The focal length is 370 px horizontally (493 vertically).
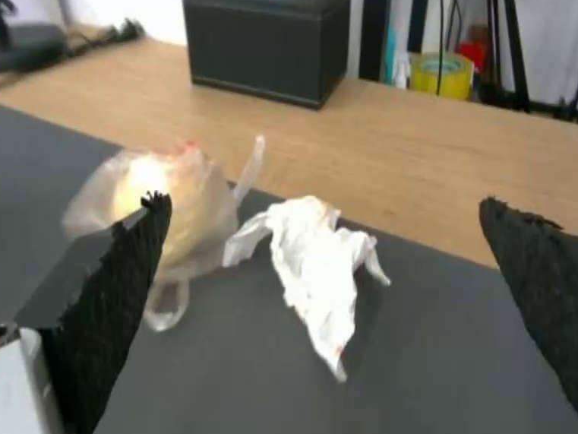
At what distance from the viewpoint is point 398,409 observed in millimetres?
204

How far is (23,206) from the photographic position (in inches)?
13.23

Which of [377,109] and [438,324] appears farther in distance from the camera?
[377,109]

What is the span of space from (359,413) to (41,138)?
418mm

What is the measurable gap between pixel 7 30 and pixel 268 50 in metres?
0.49

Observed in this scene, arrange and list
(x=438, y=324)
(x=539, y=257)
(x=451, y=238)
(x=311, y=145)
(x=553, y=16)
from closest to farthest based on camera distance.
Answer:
(x=539, y=257), (x=438, y=324), (x=451, y=238), (x=311, y=145), (x=553, y=16)

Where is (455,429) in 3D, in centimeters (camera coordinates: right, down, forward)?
(8.9, 8.5, 19.6)

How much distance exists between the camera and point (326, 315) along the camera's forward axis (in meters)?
0.22

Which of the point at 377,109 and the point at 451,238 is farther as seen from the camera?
the point at 377,109

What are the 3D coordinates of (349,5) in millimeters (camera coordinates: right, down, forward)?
(82, -216, 497)

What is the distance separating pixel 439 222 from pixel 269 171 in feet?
0.54

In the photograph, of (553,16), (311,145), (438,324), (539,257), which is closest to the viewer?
(539,257)

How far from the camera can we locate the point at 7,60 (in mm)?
575

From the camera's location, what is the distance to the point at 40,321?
71 millimetres

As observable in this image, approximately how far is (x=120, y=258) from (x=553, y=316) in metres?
0.11

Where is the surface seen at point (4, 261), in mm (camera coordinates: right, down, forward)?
(-221, 26, 290)

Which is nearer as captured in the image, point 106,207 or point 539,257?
point 539,257

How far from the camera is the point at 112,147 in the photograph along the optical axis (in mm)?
408

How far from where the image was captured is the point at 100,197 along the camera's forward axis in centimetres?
26.3

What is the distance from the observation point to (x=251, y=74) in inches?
19.33

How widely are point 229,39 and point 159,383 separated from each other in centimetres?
36.2

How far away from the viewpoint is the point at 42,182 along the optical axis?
363 millimetres

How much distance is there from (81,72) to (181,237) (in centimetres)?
45.3
